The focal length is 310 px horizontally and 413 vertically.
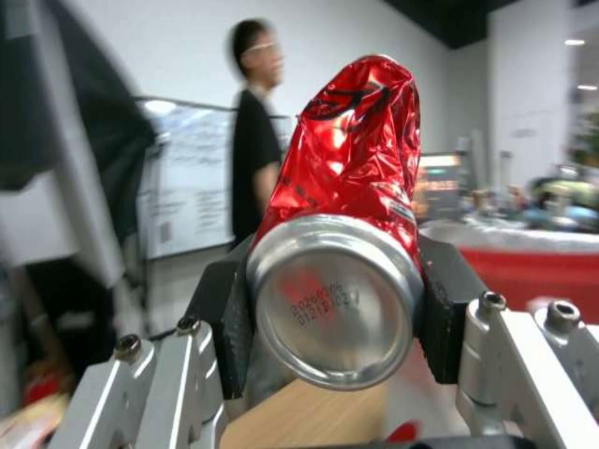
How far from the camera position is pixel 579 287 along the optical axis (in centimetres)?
30.5

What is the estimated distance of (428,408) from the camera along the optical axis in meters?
0.470

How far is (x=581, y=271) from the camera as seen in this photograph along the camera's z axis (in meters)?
0.303

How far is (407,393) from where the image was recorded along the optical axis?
508 mm
